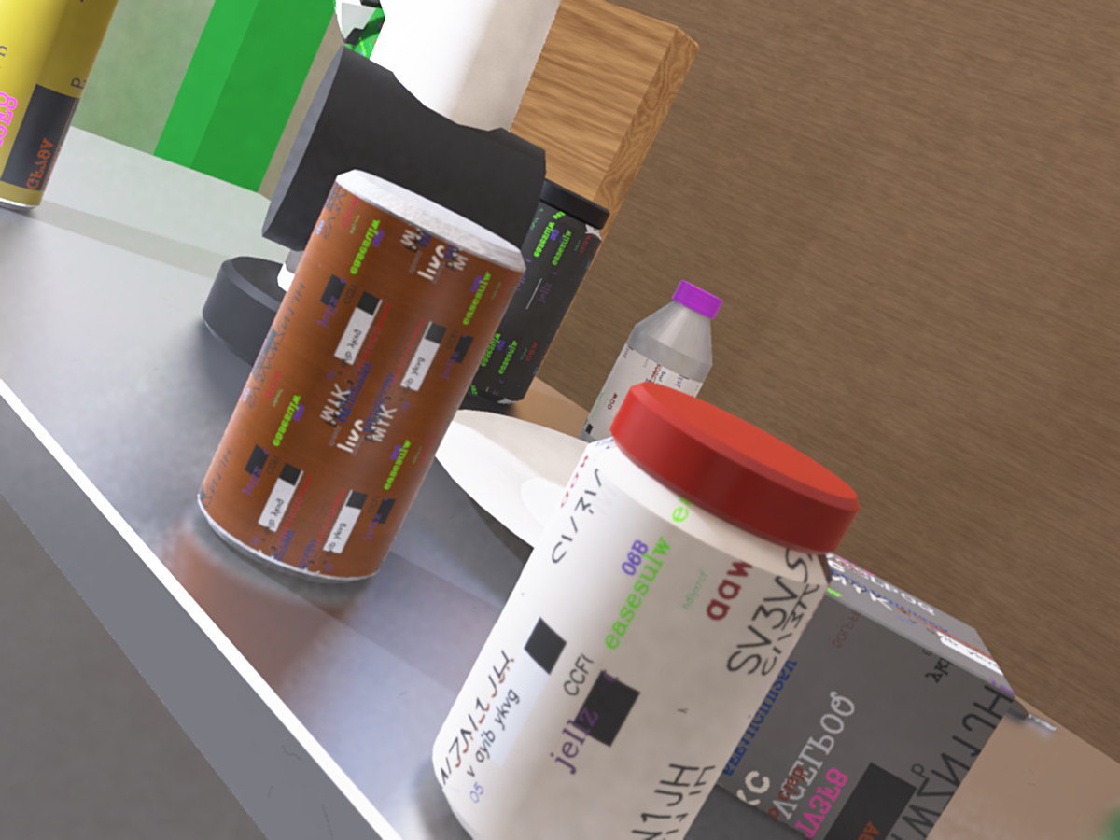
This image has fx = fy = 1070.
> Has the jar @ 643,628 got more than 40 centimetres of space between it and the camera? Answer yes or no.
No.
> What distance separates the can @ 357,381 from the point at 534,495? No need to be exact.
About 23 centimetres.
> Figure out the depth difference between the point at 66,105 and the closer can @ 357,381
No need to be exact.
About 27 centimetres.
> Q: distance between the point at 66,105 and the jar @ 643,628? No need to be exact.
About 51 centimetres.
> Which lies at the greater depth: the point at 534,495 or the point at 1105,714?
The point at 1105,714.
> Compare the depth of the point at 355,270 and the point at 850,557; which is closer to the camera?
The point at 355,270.
